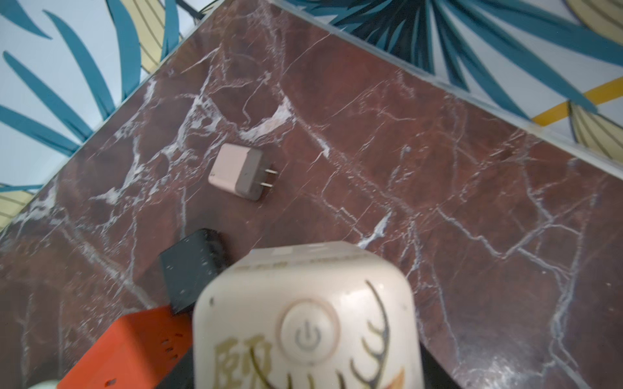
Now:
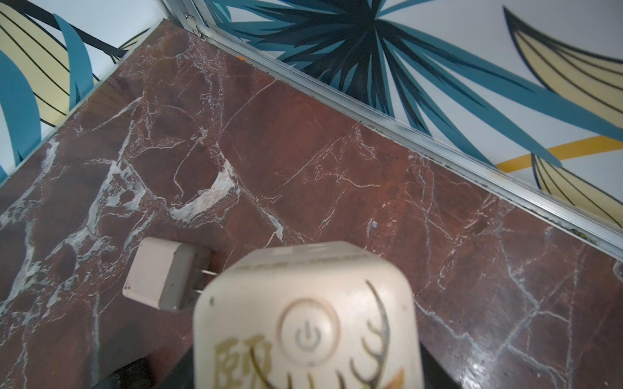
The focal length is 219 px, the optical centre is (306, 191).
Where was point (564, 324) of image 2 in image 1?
[575, 236]
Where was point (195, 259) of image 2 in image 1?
[261, 161]
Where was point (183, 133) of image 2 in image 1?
[251, 75]
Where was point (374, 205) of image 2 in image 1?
[409, 134]
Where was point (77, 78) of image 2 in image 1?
[168, 34]
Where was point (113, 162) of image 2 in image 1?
[196, 97]
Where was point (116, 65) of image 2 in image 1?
[196, 25]
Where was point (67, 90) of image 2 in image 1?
[161, 44]
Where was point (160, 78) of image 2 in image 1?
[234, 33]
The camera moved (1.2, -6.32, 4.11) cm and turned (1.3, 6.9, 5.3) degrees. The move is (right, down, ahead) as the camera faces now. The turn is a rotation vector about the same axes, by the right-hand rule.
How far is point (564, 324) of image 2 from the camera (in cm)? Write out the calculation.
In image 1: (575, 236)
Lens distortion: small, but non-square pixels can throw off triangulation
Depth by eye ~ 14.1 cm
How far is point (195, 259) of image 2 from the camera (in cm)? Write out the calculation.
In image 1: (261, 161)
Lens distortion: small
With the camera's turn undone = (261, 161) rotated by (-1.3, -6.9, -5.3) degrees = (230, 171)
Parallax in y = 171 - 259 = -88 px
Pixels from centre = 171 - 191 = -20 px
Depth = (focal length * move down - pixels from centre * move ahead) / parallax = (219 * (-6.32) - (-20) * 4.11) / (-88) = (-1384.08 - (-82.2)) / (-88) = -1301.88 / (-88) = 14.8 cm
